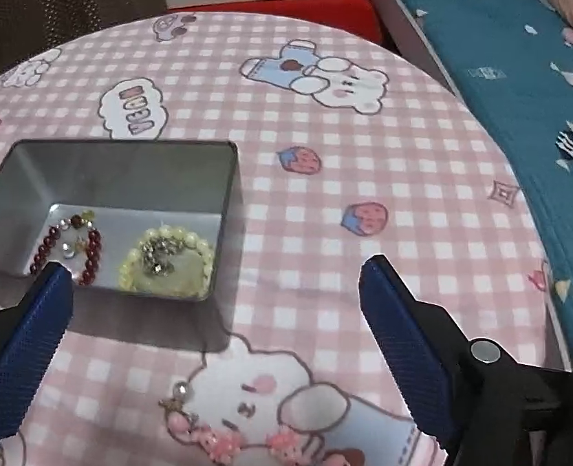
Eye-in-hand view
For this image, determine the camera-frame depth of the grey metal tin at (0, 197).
0.213 m.
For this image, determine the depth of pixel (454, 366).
0.078 m.
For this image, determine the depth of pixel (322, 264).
0.260 m.
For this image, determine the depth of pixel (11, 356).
0.071 m.
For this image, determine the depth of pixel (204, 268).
0.247 m.
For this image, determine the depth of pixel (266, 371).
0.221 m.
